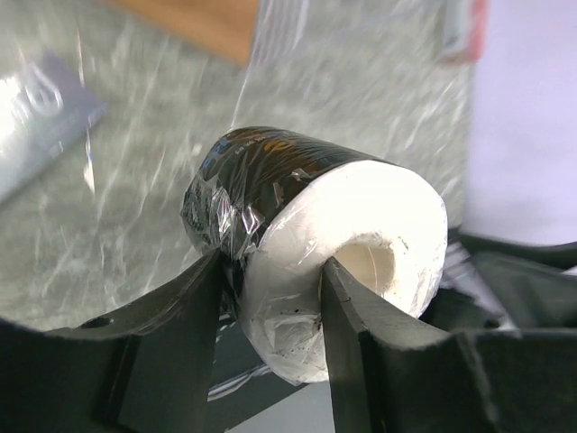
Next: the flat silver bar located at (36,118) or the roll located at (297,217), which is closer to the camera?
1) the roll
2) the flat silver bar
1
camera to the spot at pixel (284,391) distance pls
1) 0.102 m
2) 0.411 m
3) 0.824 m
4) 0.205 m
2
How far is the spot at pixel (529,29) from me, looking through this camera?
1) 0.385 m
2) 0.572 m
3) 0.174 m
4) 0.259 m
2
